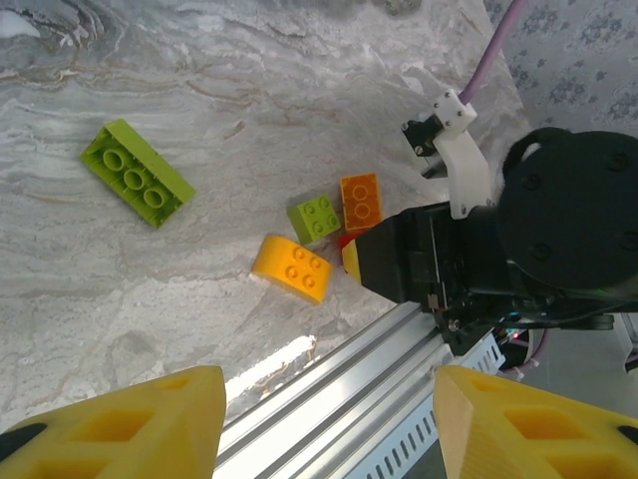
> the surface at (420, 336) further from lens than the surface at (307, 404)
yep
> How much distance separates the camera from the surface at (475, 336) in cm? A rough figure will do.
41 cm
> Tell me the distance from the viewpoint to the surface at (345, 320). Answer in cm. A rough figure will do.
34 cm
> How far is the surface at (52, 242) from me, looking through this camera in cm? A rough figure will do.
23 cm
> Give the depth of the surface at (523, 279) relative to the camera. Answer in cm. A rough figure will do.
21 cm
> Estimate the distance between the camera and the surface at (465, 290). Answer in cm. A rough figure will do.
25 cm
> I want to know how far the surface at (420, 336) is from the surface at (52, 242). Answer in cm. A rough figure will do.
31 cm
